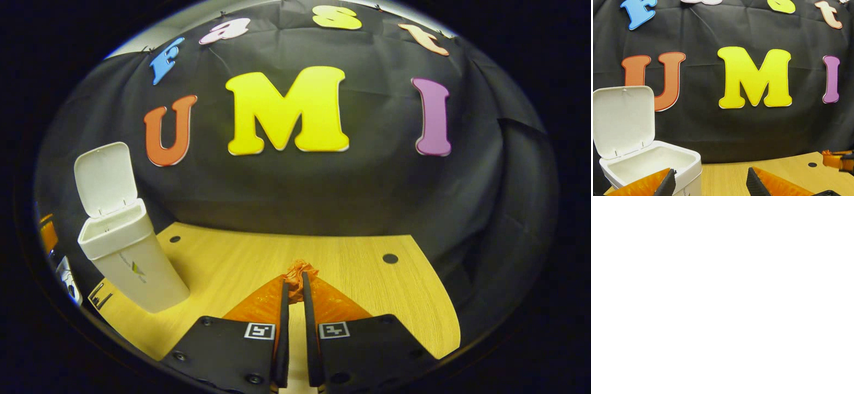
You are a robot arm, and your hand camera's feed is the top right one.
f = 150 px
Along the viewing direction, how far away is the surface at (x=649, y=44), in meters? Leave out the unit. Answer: 0.588
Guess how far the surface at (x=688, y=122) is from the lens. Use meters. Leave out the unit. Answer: 0.628
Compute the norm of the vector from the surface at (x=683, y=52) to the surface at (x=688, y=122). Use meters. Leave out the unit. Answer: 0.347
